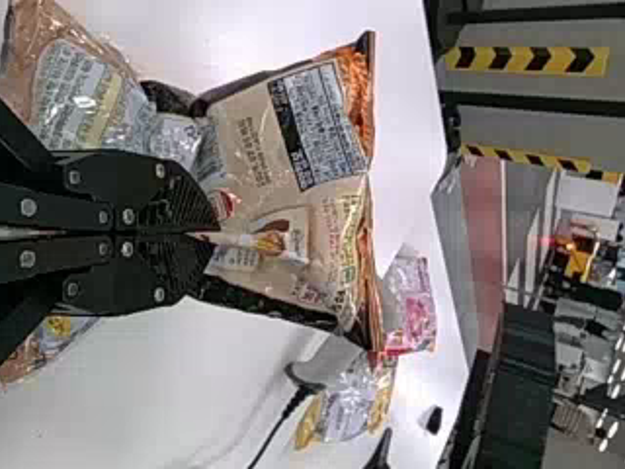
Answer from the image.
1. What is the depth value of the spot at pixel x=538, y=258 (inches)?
Depth: 277.5in.
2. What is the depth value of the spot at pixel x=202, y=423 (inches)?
Depth: 16.0in.
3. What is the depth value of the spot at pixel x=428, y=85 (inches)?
Depth: 22.8in.
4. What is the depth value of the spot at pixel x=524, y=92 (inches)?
Depth: 87.6in.
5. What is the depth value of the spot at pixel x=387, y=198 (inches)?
Depth: 22.3in.
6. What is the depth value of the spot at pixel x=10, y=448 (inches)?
Depth: 11.0in.
